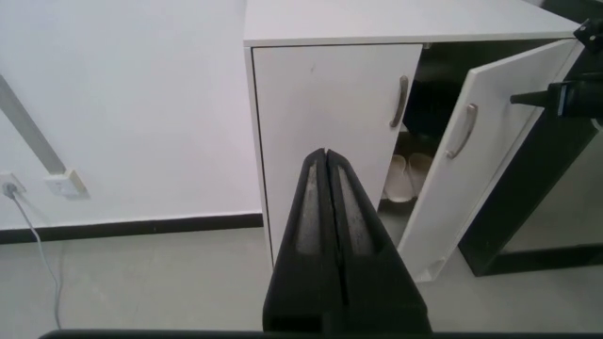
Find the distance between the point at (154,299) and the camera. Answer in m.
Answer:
0.905 meters
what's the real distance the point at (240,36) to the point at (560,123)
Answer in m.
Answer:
0.691 meters
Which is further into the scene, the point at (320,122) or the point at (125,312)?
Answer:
the point at (125,312)
